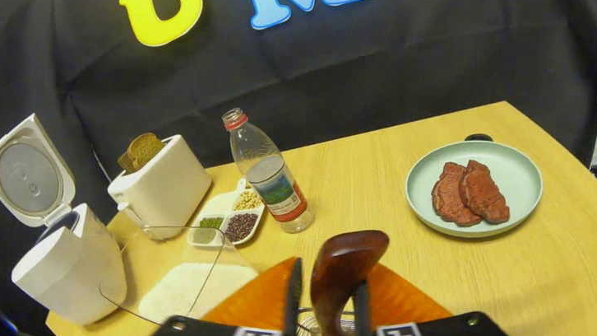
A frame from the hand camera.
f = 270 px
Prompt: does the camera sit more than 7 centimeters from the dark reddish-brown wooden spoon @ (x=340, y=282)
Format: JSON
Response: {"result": true}

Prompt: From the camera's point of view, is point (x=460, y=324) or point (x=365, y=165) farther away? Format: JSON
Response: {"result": "point (x=365, y=165)"}

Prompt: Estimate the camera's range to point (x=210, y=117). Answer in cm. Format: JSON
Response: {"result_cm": 73.5}

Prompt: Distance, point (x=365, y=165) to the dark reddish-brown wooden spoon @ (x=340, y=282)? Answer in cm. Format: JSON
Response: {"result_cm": 40.1}

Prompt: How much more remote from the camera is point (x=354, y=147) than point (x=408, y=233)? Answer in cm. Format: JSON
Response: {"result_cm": 23.4}

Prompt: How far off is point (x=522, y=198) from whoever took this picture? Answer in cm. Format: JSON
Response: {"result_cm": 25.4}

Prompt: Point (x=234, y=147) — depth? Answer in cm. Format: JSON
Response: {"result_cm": 33.5}

